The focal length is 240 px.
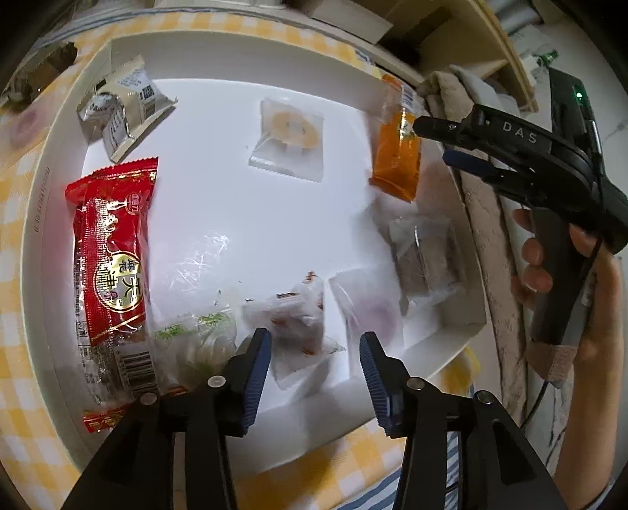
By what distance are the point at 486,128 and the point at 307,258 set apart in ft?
0.400

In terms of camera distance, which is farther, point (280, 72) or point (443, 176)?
point (443, 176)

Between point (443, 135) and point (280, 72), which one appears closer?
point (443, 135)

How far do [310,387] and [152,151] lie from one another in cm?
17.0

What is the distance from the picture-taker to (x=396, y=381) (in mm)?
76

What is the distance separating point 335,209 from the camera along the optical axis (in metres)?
0.168

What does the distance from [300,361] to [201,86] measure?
0.200 metres

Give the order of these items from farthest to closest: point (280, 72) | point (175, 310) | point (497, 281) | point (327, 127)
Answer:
point (497, 281) → point (327, 127) → point (280, 72) → point (175, 310)

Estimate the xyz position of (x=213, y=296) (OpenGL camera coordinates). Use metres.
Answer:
(-0.051, -0.012, -0.120)

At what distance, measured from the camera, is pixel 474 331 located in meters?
0.183

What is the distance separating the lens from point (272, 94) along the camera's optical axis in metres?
0.160

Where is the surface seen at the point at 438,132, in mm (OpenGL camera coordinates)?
(70, 80, -113)

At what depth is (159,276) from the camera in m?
0.108

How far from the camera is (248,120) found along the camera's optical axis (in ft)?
0.480

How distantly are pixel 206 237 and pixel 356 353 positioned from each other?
0.378 feet

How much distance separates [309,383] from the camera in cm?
13.9

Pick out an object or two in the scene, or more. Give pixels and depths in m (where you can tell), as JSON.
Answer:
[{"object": "brown cake packet", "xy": [423, 251], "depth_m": 0.176}, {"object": "white tray", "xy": [55, 165]}, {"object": "ring biscuit packet", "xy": [288, 130]}, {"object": "orange packet", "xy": [396, 152], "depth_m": 0.182}, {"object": "long red packet", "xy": [111, 251]}]

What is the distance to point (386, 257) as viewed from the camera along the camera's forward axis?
0.184 metres
